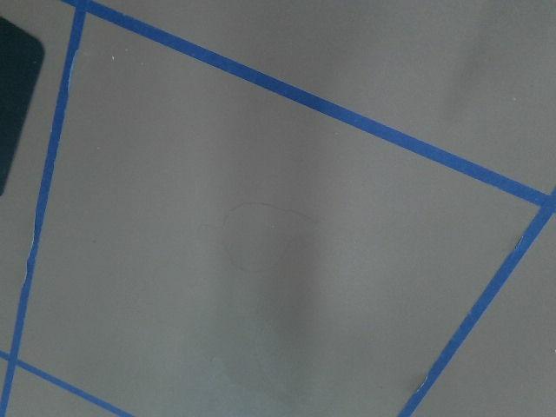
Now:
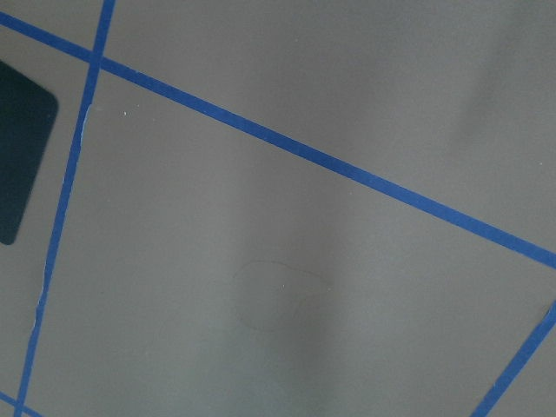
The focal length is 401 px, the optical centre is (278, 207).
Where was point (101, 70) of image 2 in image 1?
[87, 14]
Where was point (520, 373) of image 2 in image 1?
[493, 301]
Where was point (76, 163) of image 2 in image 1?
[64, 111]
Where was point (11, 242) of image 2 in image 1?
[0, 194]
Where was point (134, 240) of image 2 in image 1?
[125, 187]
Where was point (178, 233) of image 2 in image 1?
[169, 178]
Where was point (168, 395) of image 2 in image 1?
[161, 340]
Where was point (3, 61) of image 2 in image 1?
out of view
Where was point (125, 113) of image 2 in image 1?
[113, 58]
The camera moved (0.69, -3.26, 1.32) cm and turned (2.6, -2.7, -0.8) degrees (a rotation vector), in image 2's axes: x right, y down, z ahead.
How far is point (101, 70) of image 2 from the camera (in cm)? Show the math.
Match in image 1: (87, 14)
Lens distortion: small
With the camera's turn undone = (87, 14) rotated by (-2.6, 2.7, 0.8) degrees = (116, 37)
Parallax in y = 37 - 70 = -33 px
Pixels from centre = 37 - 207 = -170 px
Depth = (focal length · move down - pixels from centre · move ahead) / parallax = (401 · (-3.26) - (-170) · 1.32) / (-33) = (-1307.26 - (-224.4)) / (-33) = -1082.86 / (-33) = 32.8 cm
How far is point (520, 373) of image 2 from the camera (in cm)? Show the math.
Match in image 1: (493, 301)
Lens distortion: small
With the camera's turn undone = (493, 301) rotated by (-2.6, 2.7, 0.8) degrees = (519, 327)
Parallax in y = 327 - 373 = -46 px
Pixels from centre = 327 - 207 = 120 px
Depth = (focal length · move down - pixels from centre · move ahead) / parallax = (401 · (-3.26) - 120 · 1.32) / (-46) = (-1307.26 - 158.4) / (-46) = -1465.66 / (-46) = 31.9 cm
